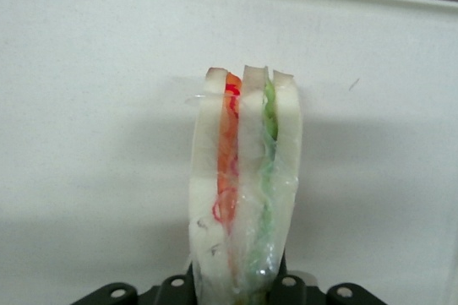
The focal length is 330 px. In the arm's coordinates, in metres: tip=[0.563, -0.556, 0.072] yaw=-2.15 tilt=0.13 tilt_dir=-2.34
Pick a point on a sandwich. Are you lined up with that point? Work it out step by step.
Sandwich: pixel (242, 197)
Going straight down, the gripper lands at: (244, 256)
Offset right in the image ≈ -0.001 m
Offset up in the image ≈ 0.042 m
Image right, in the arm's axes = (cos(yaw), sin(yaw)) = (cos(-2.15), sin(-2.15)) = (-0.547, -0.837)
Image up, in the arm's axes = (-sin(yaw), cos(yaw)) = (0.837, -0.547)
Move = offset right · image right + offset up · image up = -0.001 · (-0.547, -0.837) + 0.042 · (0.837, -0.547) = (0.036, -0.022) m
New position = tip + move = (0.563, -0.556) + (0.036, -0.022) = (0.599, -0.578) m
Length of the move = √(0.036² + (-0.022)²) = 0.042 m
Lined up (within 0.02 m)? 0.042 ≥ 0.02, so no
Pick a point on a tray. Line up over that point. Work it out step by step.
Tray: pixel (401, 113)
Going straight down, the gripper lands at: (244, 256)
Offset right in the image ≈ 0.110 m
Offset up in the image ≈ 0.064 m
Image right, in the arm's axes = (cos(yaw), sin(yaw)) = (cos(-2.15), sin(-2.15)) = (-0.547, -0.837)
Image up, in the arm's axes = (-sin(yaw), cos(yaw)) = (0.837, -0.547)
Move = offset right · image right + offset up · image up = 0.110 · (-0.547, -0.837) + 0.064 · (0.837, -0.547) = (-0.007, -0.127) m
New position = tip + move = (0.563, -0.556) + (-0.007, -0.127) = (0.556, -0.683) m
Length of the move = √((-0.007)² + (-0.127)²) = 0.127 m
Already lined up (within 0.02 m)? 0.127 ≥ 0.02, so no
